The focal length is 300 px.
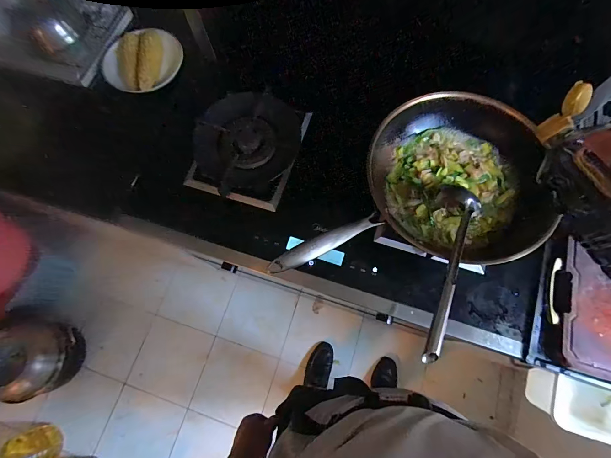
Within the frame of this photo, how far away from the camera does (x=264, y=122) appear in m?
0.695

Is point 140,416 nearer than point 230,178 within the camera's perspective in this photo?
No

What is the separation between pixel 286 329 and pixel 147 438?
69.7 cm

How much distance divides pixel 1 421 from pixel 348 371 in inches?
51.00

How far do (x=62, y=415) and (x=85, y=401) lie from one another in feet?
0.267

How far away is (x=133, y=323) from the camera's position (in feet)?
4.501

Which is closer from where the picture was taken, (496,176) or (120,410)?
(496,176)

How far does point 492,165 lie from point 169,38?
801mm

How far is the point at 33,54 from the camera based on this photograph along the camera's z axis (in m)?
0.652

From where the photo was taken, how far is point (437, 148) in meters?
0.614

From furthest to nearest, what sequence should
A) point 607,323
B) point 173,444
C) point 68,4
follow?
point 173,444, point 68,4, point 607,323

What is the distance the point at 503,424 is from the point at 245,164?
1.258 meters

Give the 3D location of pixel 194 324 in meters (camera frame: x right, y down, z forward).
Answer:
(-0.502, 0.430, 1.371)

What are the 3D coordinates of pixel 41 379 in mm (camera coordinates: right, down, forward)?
(-982, 560, 1130)

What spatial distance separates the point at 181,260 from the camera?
4.697 ft

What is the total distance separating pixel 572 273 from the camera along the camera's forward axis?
59.7cm

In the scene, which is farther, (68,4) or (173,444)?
(173,444)

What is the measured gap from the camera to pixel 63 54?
2.230ft

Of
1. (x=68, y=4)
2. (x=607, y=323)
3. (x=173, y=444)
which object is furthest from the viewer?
(x=173, y=444)

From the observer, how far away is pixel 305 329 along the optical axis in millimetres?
1347

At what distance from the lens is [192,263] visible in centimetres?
142.7

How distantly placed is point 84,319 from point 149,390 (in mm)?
407

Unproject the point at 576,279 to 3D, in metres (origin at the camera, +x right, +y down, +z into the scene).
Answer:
(0.529, 0.100, 0.593)
